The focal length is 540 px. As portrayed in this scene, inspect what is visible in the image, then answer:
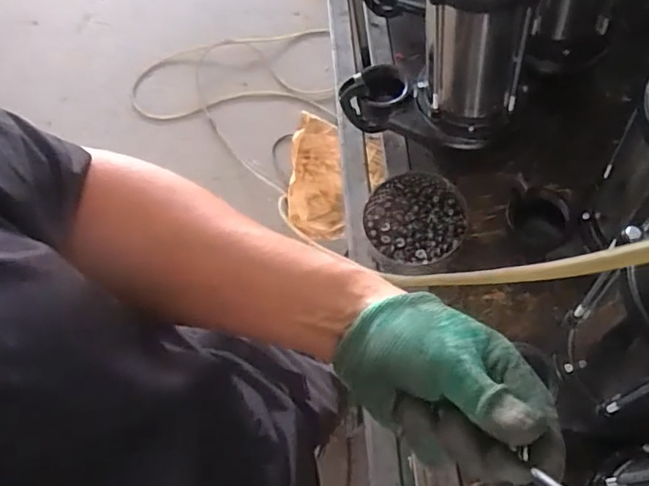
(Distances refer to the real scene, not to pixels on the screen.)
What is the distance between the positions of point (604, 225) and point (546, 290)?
0.372 ft

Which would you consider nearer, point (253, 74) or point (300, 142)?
point (300, 142)

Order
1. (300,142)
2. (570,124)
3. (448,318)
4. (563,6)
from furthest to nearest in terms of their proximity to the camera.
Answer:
(300,142) → (570,124) → (563,6) → (448,318)

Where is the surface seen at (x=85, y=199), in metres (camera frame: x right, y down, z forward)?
(-0.147, -0.028, 0.370)

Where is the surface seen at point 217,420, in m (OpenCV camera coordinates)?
(-0.069, 0.118, 0.384)

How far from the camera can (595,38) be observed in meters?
0.690

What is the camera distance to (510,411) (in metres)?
0.282

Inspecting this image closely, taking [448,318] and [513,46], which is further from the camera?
[513,46]

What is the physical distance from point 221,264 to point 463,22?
366 millimetres

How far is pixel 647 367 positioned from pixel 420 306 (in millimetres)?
236

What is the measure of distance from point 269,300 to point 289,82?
171.5cm

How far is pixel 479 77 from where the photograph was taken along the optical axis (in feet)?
1.943

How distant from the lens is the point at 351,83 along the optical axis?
2.349 feet

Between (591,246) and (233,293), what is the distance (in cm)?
41.1

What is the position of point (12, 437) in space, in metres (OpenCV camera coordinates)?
(-0.109, 0.069, 0.218)

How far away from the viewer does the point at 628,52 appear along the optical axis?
0.684m

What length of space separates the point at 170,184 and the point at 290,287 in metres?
0.114

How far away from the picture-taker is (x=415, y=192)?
0.714 metres

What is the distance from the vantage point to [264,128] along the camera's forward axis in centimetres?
191.2

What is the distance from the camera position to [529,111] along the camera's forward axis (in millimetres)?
831

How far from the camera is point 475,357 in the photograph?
12.23 inches

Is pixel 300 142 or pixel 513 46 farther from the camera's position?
pixel 300 142

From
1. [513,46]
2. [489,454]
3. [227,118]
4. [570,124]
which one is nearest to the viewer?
[489,454]
